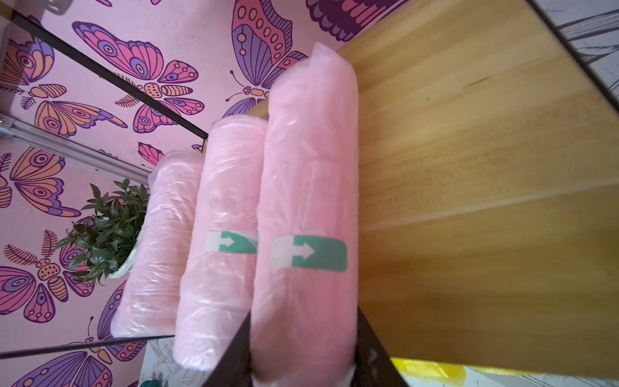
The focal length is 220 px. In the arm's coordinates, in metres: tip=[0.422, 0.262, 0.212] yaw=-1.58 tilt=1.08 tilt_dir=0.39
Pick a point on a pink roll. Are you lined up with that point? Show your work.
Pink roll: pixel (308, 200)
Spot straight below the gripper: (332, 314)
Error right in the image ≈ 0.021 m (measured parallel to the ground, though from here the point appears left of the landing spot)
Error up in the image ≈ 0.035 m
Image right, in the arm's axes = (cos(yaw), sin(yaw)) = (cos(-1.58), sin(-1.58)) = (-0.009, -1.000)
Image up, in the arm's axes = (-sin(yaw), cos(yaw)) = (1.000, -0.009)
Move = error right × image right + error up × image up = 0.021 × (-0.009, -1.000) + 0.035 × (1.000, -0.009) = (0.035, -0.021) m
Goal = tip + move = (0.422, 0.262) + (0.035, -0.021) = (0.457, 0.241) m
Length of the move = √(0.035² + (-0.021)²) = 0.041 m
Lined up (within 0.02 m)? 0.041 ≥ 0.02, so no
